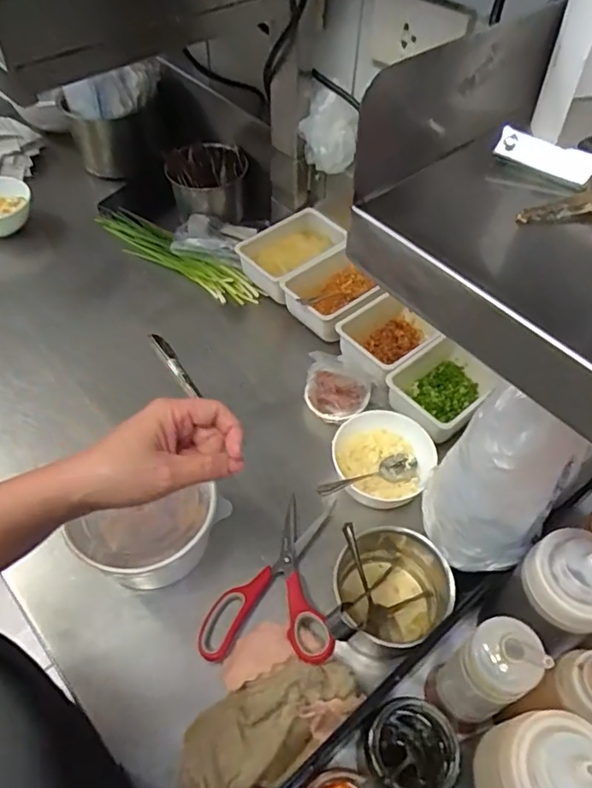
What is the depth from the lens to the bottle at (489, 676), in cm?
42.5
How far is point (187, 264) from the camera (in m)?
0.82
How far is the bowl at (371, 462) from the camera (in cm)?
60.7
